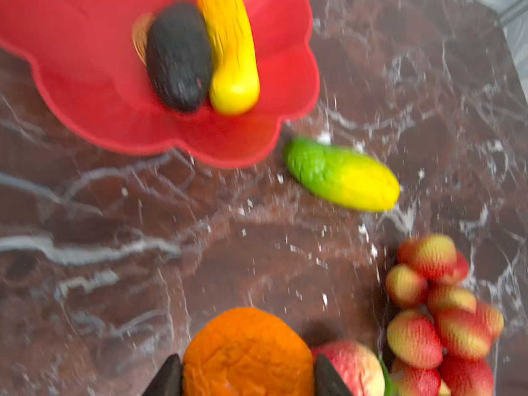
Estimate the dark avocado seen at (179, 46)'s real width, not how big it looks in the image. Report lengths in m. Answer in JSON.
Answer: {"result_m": 0.048}
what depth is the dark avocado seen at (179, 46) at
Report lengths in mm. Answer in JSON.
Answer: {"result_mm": 197}
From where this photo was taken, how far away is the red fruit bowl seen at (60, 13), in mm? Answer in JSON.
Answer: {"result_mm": 203}
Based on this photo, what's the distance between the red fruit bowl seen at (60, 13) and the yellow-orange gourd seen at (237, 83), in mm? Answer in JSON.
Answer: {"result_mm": 136}
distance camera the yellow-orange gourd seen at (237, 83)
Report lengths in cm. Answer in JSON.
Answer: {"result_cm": 21.7}
